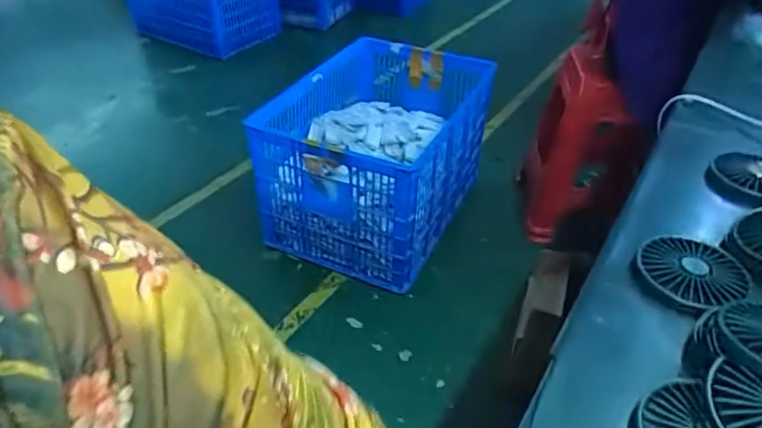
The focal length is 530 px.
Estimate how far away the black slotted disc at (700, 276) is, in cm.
46.2
